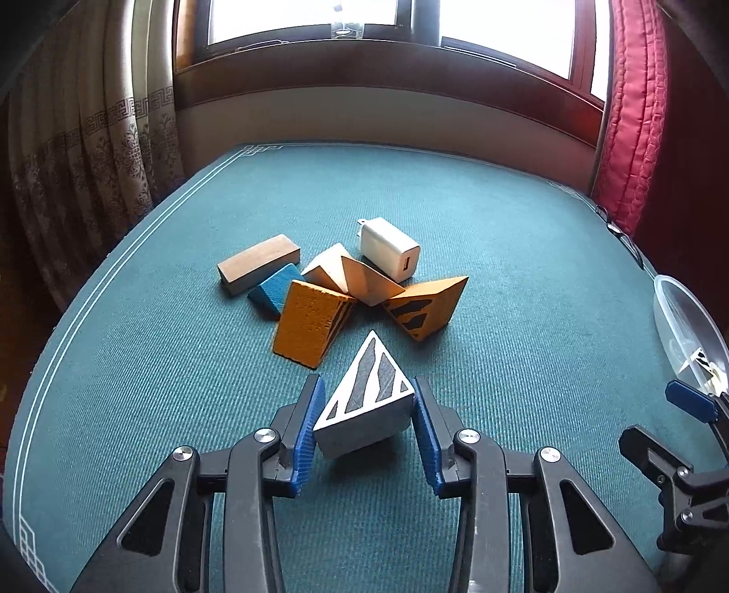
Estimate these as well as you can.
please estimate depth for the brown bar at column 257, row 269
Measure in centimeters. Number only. 18.4
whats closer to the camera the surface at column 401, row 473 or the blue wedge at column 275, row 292 surface at column 401, row 473
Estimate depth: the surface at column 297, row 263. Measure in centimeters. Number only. 21.1
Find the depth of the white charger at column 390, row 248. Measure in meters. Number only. 0.188
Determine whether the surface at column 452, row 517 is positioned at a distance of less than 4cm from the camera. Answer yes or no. No
